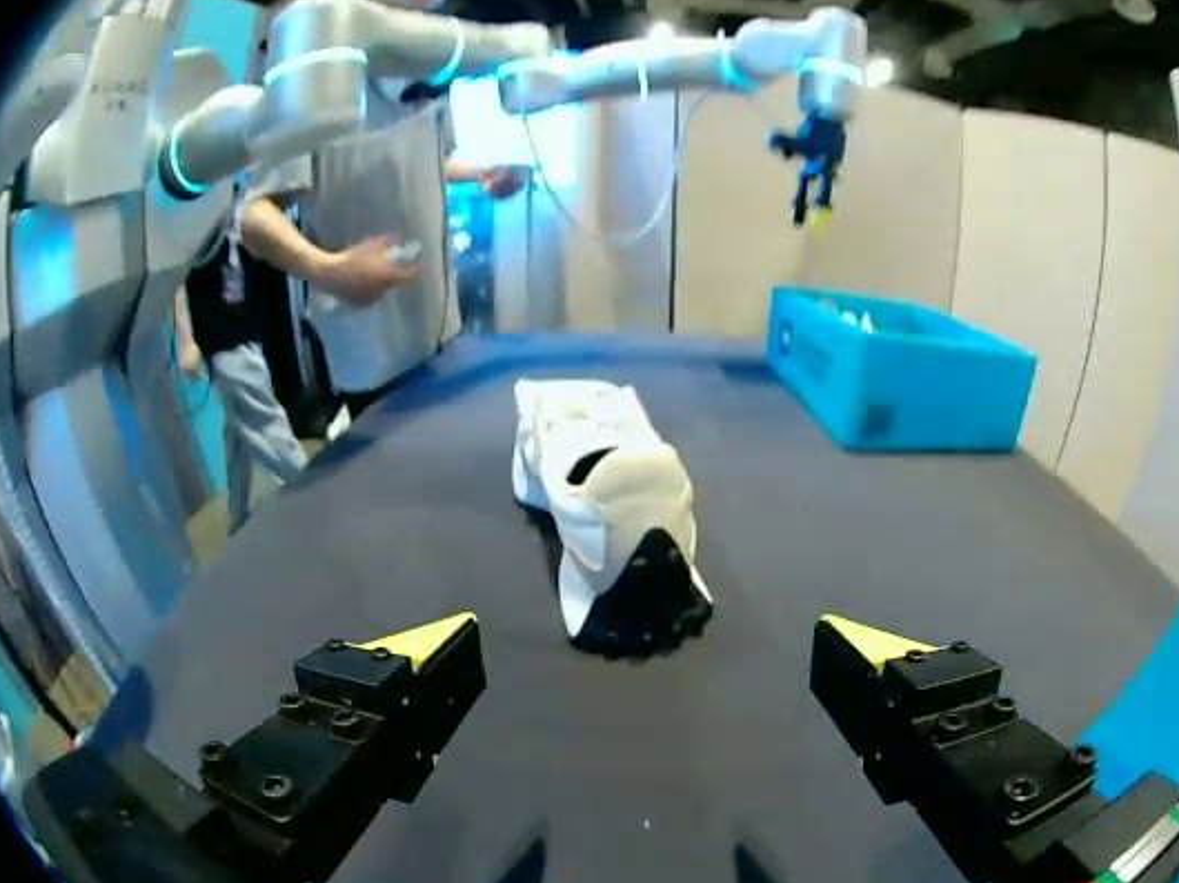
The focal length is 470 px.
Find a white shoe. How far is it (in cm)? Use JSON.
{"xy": [570, 483], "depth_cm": 26.3}
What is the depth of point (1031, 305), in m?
1.580
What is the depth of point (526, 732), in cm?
20.8
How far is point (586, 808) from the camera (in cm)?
17.2
